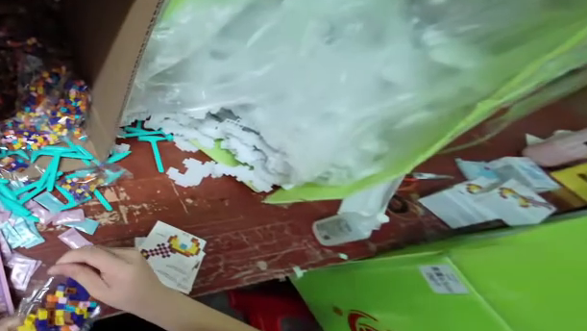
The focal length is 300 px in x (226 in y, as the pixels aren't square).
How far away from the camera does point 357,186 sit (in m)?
0.563

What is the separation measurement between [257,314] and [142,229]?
82.9cm

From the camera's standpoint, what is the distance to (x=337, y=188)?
0.575m

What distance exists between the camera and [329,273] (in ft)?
2.336

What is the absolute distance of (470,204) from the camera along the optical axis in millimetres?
824

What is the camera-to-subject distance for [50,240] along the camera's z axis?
0.345 meters

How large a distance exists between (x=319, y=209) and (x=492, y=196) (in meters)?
0.275

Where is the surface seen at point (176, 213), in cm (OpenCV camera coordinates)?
(-17.2, 10.8, 51.7)

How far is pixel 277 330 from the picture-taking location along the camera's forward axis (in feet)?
3.303

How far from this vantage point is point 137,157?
541mm

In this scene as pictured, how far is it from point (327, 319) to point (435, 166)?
0.531 metres

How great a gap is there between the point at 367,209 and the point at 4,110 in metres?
0.734

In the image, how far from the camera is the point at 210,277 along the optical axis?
1.582 ft

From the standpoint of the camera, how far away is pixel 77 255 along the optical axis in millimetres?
207

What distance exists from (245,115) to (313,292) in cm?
51.9

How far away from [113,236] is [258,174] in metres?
0.321

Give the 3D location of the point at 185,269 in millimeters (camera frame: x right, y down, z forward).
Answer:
(-132, 206, 439)

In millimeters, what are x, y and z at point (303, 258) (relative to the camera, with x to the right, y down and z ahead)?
(22, 214, 615)
